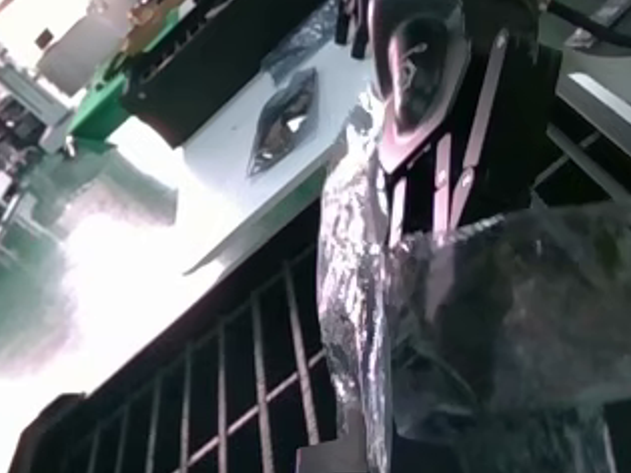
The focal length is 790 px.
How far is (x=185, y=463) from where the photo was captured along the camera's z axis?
585mm

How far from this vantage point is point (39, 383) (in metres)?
3.497

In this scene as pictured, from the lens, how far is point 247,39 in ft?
5.046

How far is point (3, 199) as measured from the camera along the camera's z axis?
6.114 m

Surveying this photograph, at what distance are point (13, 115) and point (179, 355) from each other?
6378 millimetres

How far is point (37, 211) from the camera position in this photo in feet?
19.260

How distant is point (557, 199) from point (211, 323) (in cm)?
33.1

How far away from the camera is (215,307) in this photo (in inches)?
27.43

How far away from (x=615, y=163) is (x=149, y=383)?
449 mm

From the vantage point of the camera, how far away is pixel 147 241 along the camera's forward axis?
12.271ft

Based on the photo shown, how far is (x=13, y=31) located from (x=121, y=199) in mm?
3474

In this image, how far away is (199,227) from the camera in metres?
1.247

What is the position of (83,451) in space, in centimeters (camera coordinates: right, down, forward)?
(-20.6, 18.9, 72.1)

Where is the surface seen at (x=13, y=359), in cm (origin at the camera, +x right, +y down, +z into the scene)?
(-149.1, 60.1, 395.6)

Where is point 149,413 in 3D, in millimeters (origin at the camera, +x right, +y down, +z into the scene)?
(-142, 150, 692)

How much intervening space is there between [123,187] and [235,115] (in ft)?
11.017

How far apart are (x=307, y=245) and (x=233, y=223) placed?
1.659 ft

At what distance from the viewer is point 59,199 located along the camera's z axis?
560.2cm
